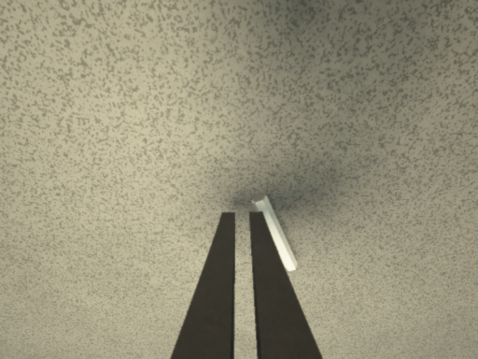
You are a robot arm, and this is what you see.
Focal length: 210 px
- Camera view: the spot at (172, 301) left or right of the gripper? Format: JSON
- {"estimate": "left"}
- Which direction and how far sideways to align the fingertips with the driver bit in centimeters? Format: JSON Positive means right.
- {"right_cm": 1.9}
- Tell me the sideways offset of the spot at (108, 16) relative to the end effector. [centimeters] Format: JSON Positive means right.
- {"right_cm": -4.8}
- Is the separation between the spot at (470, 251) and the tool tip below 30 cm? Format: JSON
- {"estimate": true}
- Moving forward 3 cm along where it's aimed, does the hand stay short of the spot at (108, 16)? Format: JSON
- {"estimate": false}
